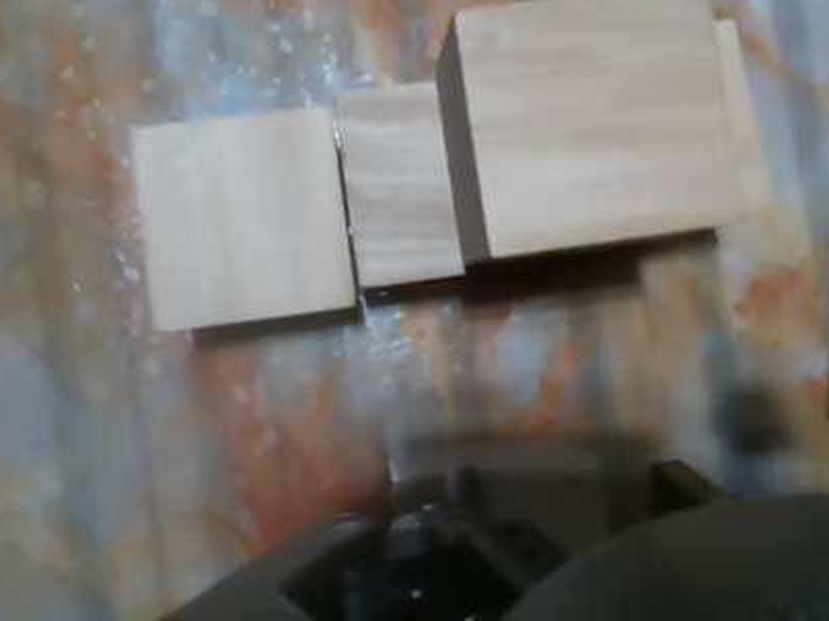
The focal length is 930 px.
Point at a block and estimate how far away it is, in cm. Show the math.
Pixel: (237, 175)
Edge pixels: (230, 120), (255, 320)
Apparent size = √((255 - 230)² + (320 - 120)²) = 202 px
Physical size ≈ 5.8 cm
Distance = focal length × physical size / apparent size = 930 × 5.8 / 202 = 26.7 cm
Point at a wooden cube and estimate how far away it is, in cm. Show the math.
Pixel: (387, 120)
Edge pixels: (382, 89), (411, 280)
Apparent size = √((411 - 382)² + (280 - 89)²) = 193 px
Physical size ≈ 5.6 cm
Distance = focal length × physical size / apparent size = 930 × 5.6 / 193 = 27.0 cm
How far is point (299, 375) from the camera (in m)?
0.324
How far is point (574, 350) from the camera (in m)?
0.329
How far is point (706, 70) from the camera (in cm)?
21.8
